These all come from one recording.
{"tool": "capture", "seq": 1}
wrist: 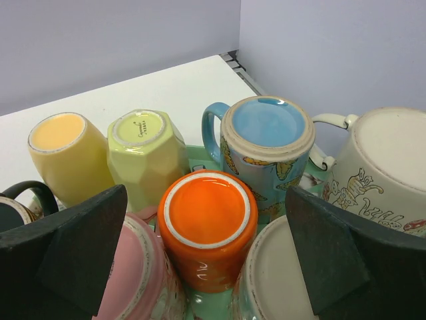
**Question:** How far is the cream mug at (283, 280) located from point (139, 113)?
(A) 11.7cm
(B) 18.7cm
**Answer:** B

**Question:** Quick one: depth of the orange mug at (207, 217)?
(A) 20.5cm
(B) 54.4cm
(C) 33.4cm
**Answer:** A

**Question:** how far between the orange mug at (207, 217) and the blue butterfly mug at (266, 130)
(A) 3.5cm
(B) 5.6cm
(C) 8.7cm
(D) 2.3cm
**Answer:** C

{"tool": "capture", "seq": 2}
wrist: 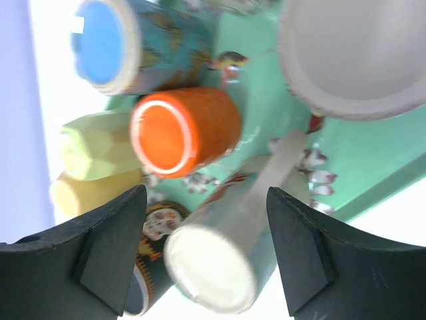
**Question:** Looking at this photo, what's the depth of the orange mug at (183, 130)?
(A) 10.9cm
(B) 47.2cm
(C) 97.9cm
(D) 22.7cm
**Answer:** D

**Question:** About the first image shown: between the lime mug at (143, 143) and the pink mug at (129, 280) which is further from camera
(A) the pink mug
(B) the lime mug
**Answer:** B

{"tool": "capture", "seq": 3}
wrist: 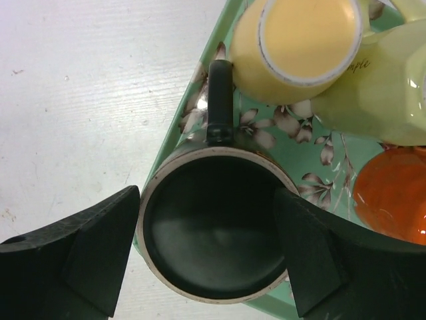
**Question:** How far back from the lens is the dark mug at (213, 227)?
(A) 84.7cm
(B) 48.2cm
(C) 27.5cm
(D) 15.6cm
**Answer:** D

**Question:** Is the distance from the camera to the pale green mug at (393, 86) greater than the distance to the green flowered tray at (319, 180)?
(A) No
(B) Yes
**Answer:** A

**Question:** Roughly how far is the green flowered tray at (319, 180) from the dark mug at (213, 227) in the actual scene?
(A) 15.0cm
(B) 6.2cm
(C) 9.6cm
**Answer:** A

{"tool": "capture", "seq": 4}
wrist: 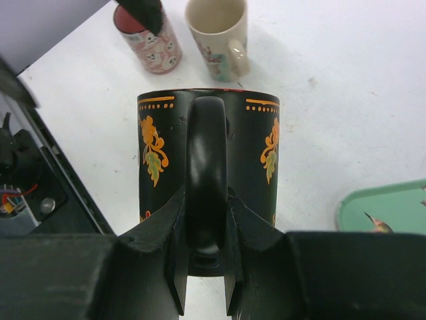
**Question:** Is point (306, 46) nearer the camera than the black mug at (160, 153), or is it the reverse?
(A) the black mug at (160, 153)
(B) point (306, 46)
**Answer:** A

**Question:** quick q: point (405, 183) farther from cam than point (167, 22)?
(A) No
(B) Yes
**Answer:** A

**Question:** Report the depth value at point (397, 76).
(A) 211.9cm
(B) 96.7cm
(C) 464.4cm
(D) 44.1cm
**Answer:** D

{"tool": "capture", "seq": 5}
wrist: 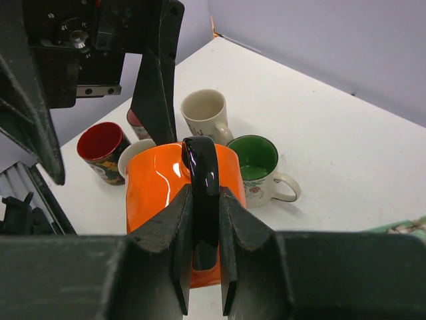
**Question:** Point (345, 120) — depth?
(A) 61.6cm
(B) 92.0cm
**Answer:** A

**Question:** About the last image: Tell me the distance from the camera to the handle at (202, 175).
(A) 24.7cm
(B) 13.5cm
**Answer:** B

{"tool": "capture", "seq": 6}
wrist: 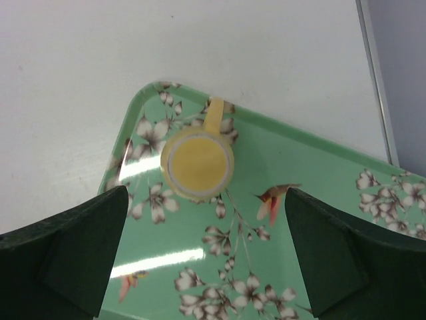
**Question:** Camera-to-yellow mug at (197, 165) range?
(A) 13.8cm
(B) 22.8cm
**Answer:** B

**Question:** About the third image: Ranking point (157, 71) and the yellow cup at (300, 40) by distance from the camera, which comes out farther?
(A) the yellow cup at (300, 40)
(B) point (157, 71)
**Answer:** B

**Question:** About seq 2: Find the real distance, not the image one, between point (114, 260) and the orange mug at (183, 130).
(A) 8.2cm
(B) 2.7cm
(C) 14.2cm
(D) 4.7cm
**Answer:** C

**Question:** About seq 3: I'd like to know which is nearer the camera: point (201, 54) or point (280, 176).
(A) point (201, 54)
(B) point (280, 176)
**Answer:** B

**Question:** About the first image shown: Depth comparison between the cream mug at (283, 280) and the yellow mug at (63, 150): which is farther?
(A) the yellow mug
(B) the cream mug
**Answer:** A

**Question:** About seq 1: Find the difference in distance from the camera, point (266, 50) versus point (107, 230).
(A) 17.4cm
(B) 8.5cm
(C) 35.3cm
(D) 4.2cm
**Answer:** C

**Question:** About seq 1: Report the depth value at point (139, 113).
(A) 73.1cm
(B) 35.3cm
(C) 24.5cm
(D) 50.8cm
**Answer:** C

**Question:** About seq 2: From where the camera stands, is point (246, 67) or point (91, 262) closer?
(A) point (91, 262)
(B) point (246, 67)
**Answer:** A

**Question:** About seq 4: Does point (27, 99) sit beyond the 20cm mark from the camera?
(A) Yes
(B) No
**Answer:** B

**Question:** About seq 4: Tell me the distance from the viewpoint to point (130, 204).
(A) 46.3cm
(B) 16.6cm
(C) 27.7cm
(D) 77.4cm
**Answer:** A

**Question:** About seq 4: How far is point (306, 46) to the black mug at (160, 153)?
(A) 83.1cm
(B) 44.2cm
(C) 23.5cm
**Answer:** B

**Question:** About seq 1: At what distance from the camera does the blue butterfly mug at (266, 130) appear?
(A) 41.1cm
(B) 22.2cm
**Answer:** B

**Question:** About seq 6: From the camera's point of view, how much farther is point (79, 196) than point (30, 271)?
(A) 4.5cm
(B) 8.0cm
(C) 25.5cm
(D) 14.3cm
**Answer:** C

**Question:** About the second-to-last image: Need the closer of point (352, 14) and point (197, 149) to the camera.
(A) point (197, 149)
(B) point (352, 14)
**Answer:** A

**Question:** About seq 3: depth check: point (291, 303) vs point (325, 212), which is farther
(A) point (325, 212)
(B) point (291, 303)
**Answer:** B

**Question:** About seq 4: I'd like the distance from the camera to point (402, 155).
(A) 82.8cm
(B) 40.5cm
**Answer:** B

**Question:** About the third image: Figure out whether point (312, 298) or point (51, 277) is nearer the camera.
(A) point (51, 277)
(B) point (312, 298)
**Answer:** A

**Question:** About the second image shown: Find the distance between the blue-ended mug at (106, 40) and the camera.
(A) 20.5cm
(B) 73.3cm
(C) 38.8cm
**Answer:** A

